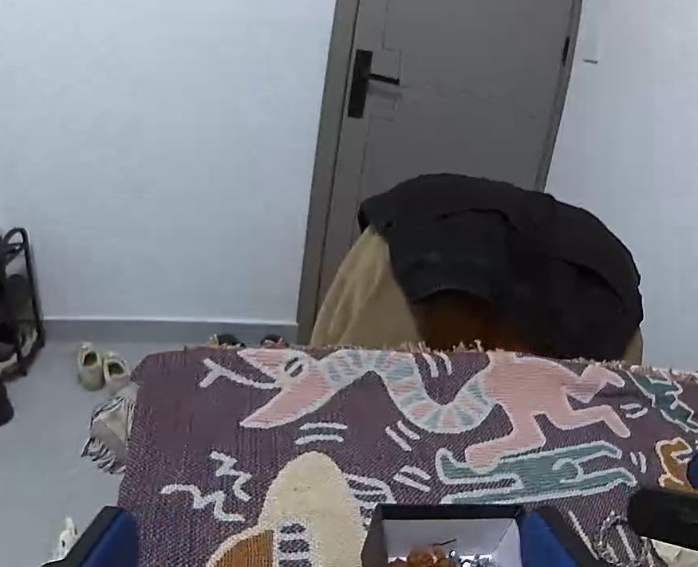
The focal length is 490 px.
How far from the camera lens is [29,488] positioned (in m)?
1.056

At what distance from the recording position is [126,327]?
1.738 m

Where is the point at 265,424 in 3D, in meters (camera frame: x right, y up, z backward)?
(-0.073, -0.122, -0.409)

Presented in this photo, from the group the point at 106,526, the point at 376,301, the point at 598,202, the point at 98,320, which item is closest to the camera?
the point at 106,526

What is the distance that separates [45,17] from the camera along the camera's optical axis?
3.969ft

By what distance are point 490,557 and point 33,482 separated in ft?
4.248

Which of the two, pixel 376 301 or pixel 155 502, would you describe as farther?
pixel 376 301

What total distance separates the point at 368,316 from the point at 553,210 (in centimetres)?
37.1

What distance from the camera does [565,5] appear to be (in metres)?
1.506

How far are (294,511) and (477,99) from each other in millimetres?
1624

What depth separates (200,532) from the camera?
0.960 feet

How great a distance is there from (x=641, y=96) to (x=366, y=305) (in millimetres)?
1234

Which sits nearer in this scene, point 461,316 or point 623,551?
point 623,551

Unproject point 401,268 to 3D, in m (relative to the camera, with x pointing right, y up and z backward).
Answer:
(0.071, 0.021, -0.664)

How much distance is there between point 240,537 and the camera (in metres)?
0.296

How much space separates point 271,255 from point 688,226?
1.362 metres

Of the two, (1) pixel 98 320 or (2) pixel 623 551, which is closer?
(2) pixel 623 551

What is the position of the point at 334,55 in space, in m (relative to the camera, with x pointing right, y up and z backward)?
(-0.038, 0.748, -1.479)

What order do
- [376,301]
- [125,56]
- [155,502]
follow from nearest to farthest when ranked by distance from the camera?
[155,502] < [376,301] < [125,56]

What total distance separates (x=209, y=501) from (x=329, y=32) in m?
1.498

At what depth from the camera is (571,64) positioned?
1.603 m

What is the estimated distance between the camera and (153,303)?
173.4 cm

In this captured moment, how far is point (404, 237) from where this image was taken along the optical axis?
2.236 feet
